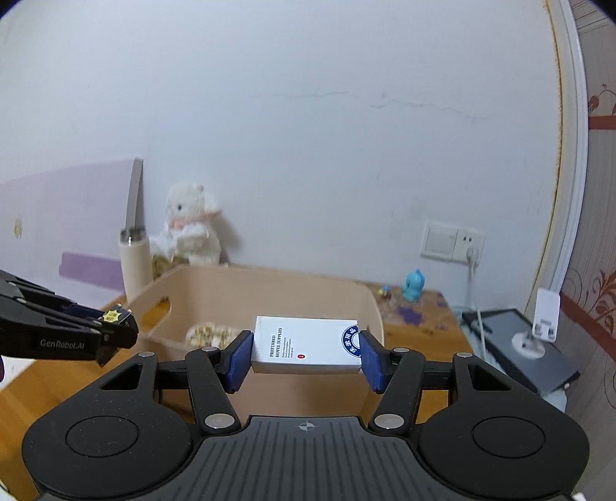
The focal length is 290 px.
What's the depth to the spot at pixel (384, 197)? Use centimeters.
From the look of it, the spot at pixel (384, 197) is 64.9 cm from the camera.

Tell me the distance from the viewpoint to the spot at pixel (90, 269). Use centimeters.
The spot at pixel (90, 269) lies at roughly 72.0 cm from the camera.

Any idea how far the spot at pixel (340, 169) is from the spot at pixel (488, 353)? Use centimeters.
Measured in 3D, the distance from the spot at pixel (340, 169) to the spot at pixel (488, 353) is 54.6 cm.

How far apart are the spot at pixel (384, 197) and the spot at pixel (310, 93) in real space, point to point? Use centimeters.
Going straight from the spot at pixel (384, 197) to the spot at pixel (310, 93) covers 30.8 cm.

